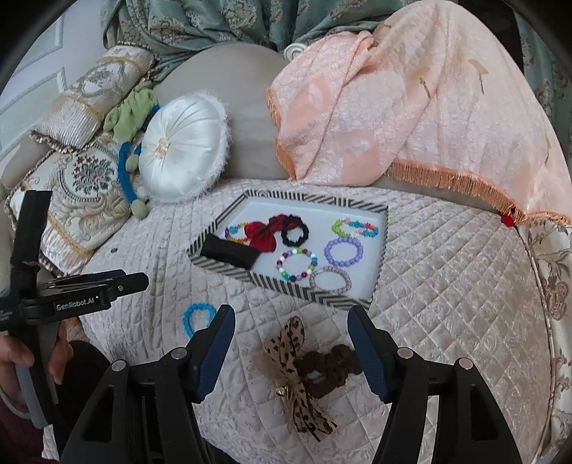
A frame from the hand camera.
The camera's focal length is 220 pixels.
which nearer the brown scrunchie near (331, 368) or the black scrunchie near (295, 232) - The brown scrunchie.
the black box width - 1.6 inches.
